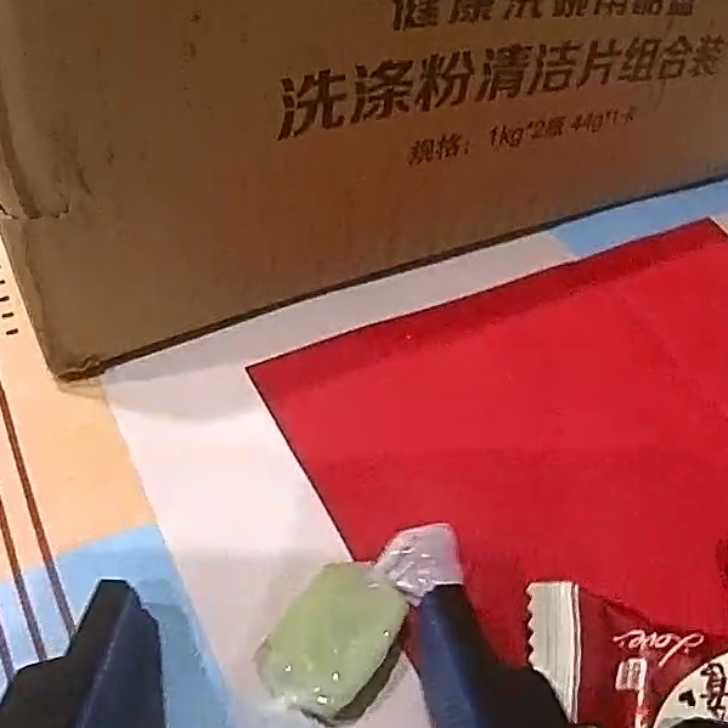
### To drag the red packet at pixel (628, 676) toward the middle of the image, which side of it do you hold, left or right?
left

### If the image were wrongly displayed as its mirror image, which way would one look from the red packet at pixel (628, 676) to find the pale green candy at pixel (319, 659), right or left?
right

